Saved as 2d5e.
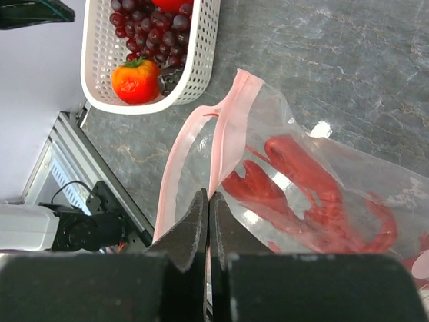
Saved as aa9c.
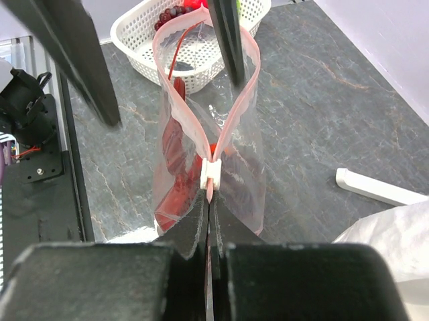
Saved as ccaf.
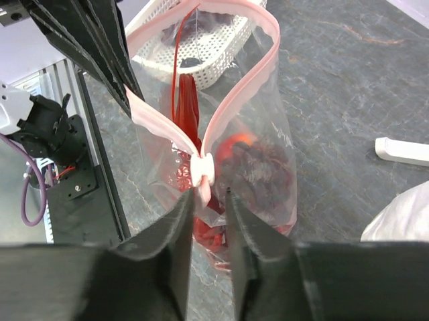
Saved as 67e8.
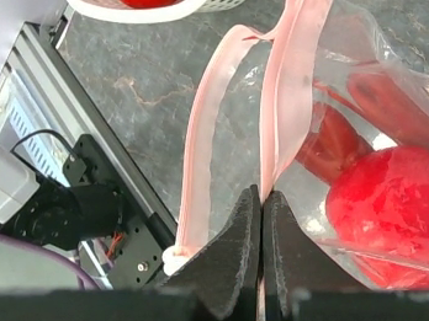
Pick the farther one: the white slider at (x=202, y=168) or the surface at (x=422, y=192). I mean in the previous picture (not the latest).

surface at (x=422, y=192)

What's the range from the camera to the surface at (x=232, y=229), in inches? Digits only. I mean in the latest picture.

4.3

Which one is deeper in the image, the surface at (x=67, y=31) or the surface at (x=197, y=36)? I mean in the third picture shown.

surface at (x=197, y=36)

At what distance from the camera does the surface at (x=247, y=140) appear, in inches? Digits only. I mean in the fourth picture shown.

18.6

